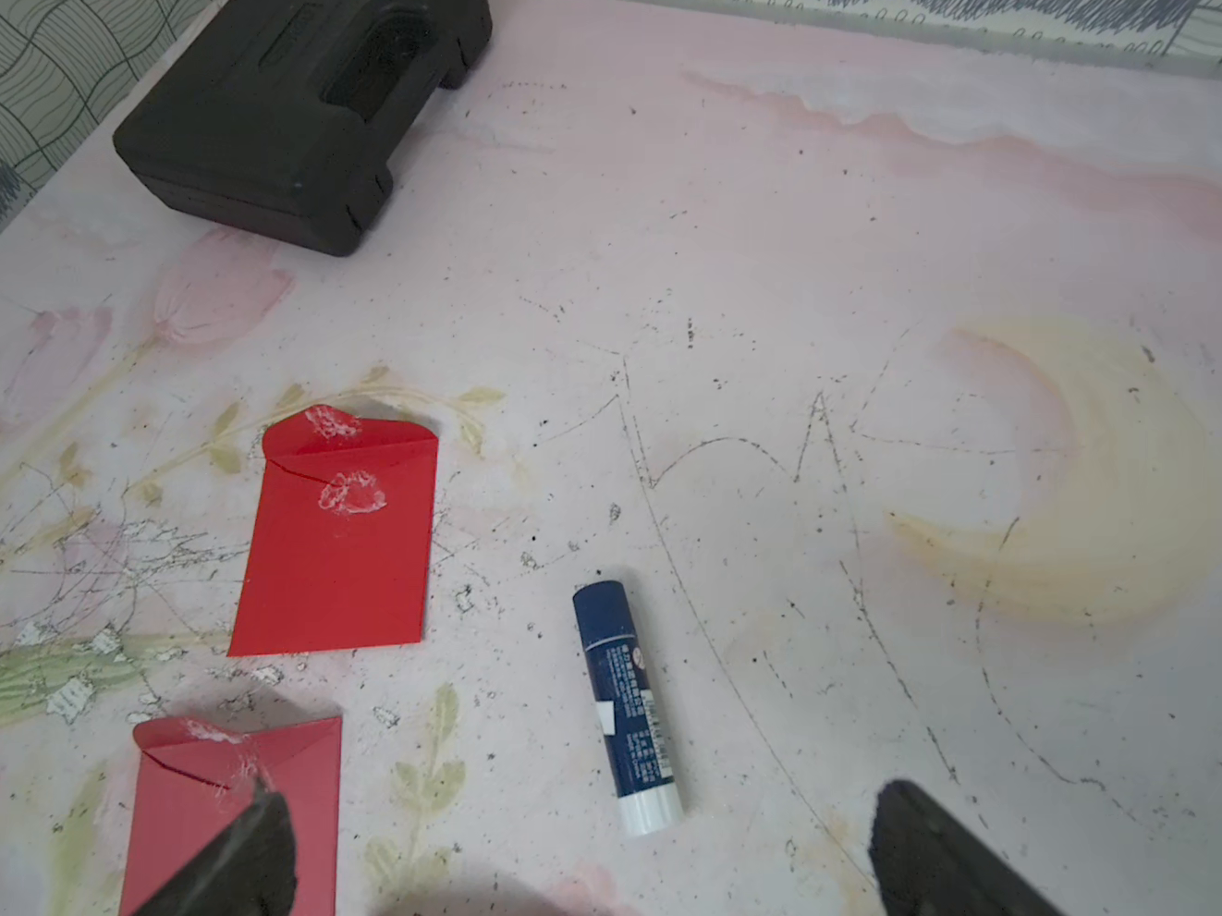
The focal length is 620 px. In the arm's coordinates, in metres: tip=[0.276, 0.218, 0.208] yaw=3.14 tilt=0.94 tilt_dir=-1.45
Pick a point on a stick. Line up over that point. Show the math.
Stick: pixel (627, 705)
Where the gripper would land: (650, 815)
Error right in the picture ≈ -0.008 m
Error up in the picture ≈ 0.039 m
Picture right, in the arm's axes = (cos(yaw), sin(yaw)) = (cos(3.14), sin(3.14)) = (-1.000, 0.002)
Picture up, in the arm's axes = (-sin(yaw), cos(yaw)) = (-0.002, -1.000)
Move = error right × picture right + error up × picture up = -0.008 × (-1.000, 0.002) + 0.039 × (-0.002, -1.000) = (0.008, -0.039) m
New position = tip + move = (0.276, 0.218) + (0.008, -0.039) = (0.284, 0.179) m
Length of the move = √(0.008² + (-0.039)²) = 0.040 m
Lined up to begin with (within 0.02 m)? 0.040 ≥ 0.02, so no
